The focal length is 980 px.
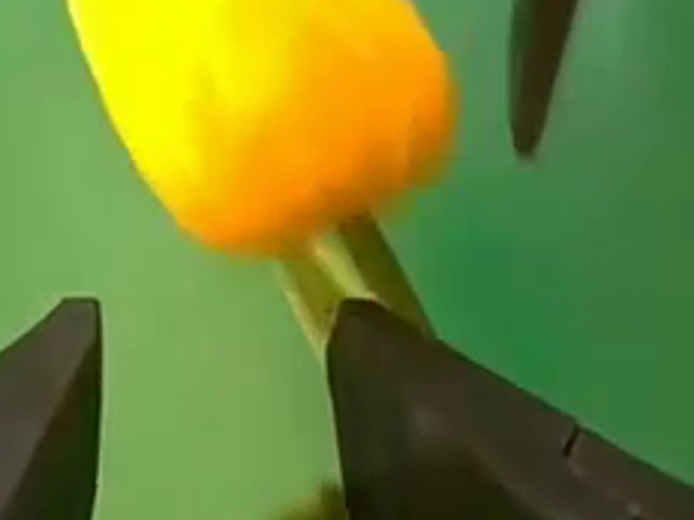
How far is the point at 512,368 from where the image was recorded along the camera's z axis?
1.283 feet

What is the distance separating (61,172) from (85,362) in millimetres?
398

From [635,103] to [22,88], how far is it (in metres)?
0.296

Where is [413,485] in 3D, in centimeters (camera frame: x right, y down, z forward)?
(0.6, 2.1, 9.9)

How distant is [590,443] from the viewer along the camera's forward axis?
7.9 cm

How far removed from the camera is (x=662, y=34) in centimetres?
46.0

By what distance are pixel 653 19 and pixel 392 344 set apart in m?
0.401

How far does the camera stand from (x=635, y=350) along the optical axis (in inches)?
15.32

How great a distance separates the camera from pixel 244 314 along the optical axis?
16.27 inches

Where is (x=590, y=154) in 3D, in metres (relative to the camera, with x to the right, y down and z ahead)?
(0.098, -0.045, 0.433)

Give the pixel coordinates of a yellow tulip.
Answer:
(250, 43)

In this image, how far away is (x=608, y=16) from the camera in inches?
18.41

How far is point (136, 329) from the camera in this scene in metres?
0.415

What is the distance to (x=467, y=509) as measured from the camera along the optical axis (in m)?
0.087
